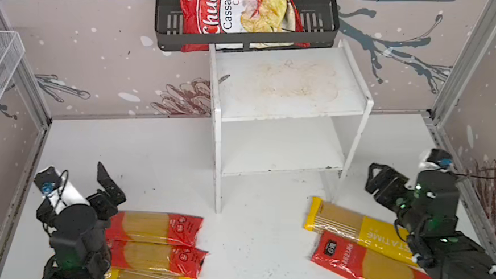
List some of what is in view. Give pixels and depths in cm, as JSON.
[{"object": "white two-tier shelf", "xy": [299, 112], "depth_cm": 78.2}]
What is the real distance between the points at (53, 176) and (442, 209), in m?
0.613
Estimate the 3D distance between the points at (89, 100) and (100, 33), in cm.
23.7
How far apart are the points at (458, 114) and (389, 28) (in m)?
0.354
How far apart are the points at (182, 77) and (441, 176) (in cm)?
73.1
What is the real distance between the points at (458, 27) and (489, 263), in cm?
71.3
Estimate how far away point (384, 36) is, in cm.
109.2
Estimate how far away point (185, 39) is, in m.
0.920
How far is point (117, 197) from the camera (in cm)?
73.3
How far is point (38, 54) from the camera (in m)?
1.110
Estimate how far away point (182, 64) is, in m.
1.146
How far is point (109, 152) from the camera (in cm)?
115.1
